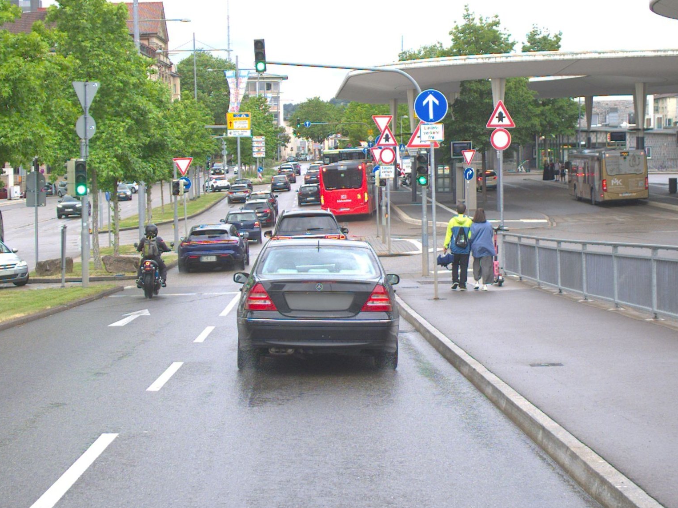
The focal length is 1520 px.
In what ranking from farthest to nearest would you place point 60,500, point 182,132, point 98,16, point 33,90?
point 182,132 → point 98,16 → point 33,90 → point 60,500

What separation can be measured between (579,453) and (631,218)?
63.7 m

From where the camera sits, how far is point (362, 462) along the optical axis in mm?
9892

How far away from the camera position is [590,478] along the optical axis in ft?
29.1

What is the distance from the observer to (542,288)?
98.9ft

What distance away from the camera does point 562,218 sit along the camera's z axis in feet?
241

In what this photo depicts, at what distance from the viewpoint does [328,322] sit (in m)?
14.8

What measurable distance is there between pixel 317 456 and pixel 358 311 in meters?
4.54

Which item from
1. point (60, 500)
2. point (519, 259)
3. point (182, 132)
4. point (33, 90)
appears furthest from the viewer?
point (182, 132)

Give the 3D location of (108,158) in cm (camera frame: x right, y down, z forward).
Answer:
(-656, -272, 4331)

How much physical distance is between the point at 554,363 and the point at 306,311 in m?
2.52

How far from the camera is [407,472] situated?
31.0 ft

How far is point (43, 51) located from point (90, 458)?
23.8 m

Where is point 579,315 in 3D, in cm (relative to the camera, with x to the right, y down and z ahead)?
(348, 89, 2200)

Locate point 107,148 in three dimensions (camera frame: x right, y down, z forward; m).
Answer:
(-6.69, -3.03, 43.94)

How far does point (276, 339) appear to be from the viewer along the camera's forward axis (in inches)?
583

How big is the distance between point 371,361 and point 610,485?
24.9ft

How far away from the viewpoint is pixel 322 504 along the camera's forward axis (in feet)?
27.5

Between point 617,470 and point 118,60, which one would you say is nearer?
point 617,470

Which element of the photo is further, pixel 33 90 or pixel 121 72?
pixel 121 72

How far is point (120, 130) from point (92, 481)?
35632 mm

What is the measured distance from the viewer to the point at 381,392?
13975mm
